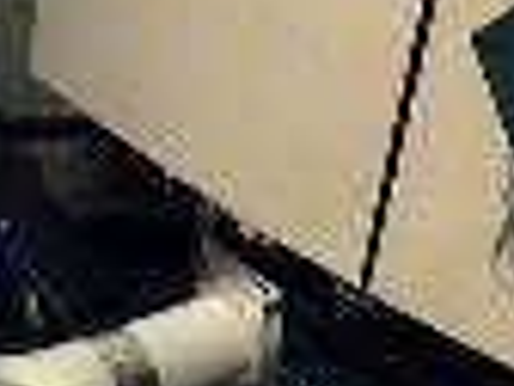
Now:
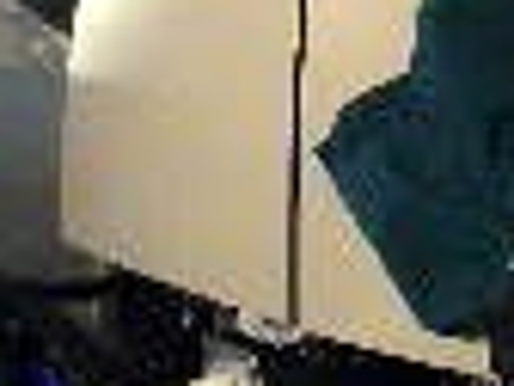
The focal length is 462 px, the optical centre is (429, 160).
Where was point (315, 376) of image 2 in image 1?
[352, 327]
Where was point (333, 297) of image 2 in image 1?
[444, 272]
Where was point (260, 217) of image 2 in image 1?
[332, 119]
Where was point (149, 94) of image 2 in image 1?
out of view
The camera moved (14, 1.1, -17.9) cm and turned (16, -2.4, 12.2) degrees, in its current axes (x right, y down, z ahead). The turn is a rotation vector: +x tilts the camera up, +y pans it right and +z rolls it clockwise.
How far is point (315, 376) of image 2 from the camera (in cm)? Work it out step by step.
In image 1: (352, 327)
Lens distortion: too large to triangulate
Estimated depth ≈ 51.8 cm
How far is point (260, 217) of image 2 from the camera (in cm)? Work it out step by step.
In image 1: (332, 119)
Lens distortion: too large to triangulate
Estimated depth ≈ 50.0 cm
